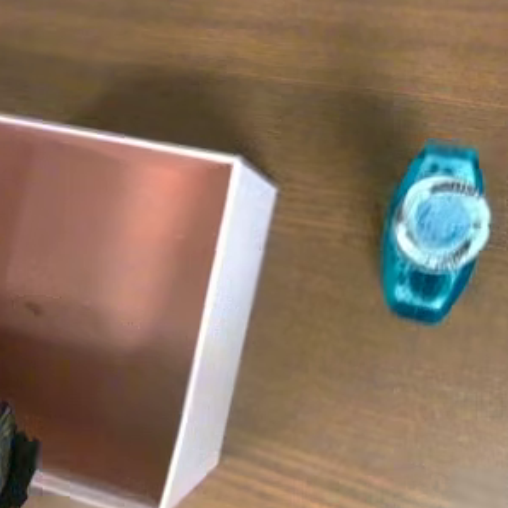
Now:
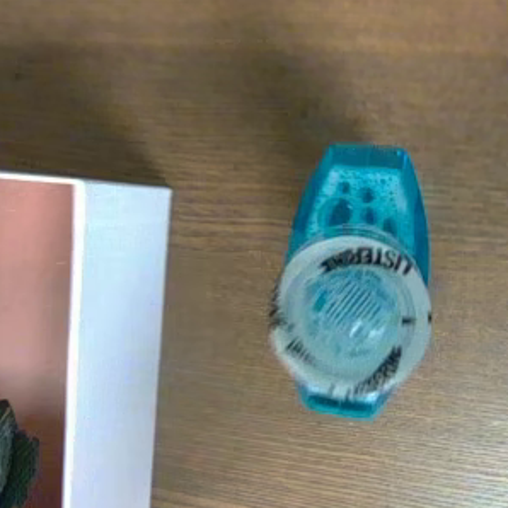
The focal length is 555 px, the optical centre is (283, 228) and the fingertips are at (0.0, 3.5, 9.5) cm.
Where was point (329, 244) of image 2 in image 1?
[433, 180]
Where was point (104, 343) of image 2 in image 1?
[229, 287]
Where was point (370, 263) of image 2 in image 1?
[458, 192]
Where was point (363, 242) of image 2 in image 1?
[454, 180]
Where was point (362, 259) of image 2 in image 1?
[453, 189]
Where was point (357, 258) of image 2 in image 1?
[450, 187]
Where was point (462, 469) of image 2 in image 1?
[484, 439]
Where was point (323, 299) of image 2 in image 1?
[427, 211]
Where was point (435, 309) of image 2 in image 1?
[475, 303]
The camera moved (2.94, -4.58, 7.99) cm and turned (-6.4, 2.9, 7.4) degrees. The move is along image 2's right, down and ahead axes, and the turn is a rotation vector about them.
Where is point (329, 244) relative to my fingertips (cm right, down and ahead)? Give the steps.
In image 1: (433, 180)
Lens distortion: small
Corrected for the turn = (433, 180) rotated by (6.4, -2.9, -7.4) degrees = (394, 100)
Shift in y = 100 - 244 = -144 px
Pixels from centre = 100 - 228 = -128 px
Depth = (focal length * move down - pixels from centre * move ahead) / shift = (555 * (-4.58) - (-128) * 7.99) / (-144) = (-2541.9 - (-1022.72)) / (-144) = -1519.18 / (-144) = 10.5 cm
Right of the camera = (x - centre x) * depth / focal length = (329 - 283) * 10.5 / 555 = 0.9 cm
Down from the camera = (y - centre y) * depth / focal length = (244 - 228) * 10.5 / 555 = 0.3 cm
Offset = (right, down, depth) - fingertips = (0.9, 0.3, 10.5) - (0.0, 3.5, 9.5) = (0.9, -3.2, 1.0) cm
Between the fingers? no
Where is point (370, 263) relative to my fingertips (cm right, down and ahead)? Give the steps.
In image 1: (458, 192)
Lens distortion: small
Corrected for the turn = (458, 192) rotated by (6.4, -2.9, -7.4) degrees = (420, 110)
Shift in y = 110 - 263 = -153 px
Pixels from centre = 110 - 228 = -118 px
Depth = (focal length * move down - pixels from centre * move ahead) / shift = (555 * (-4.58) - (-118) * 7.99) / (-153) = (-2541.9 - (-942.82)) / (-153) = -1599.08 / (-153) = 10.5 cm
Right of the camera = (x - centre x) * depth / focal length = (370 - 283) * 10.5 / 555 = 1.6 cm
Down from the camera = (y - centre y) * depth / focal length = (263 - 228) * 10.5 / 555 = 0.7 cm
Offset = (right, down, depth) - fingertips = (1.6, 0.7, 10.5) - (0.0, 3.5, 9.5) = (1.6, -2.8, 1.0) cm
Between the fingers? no
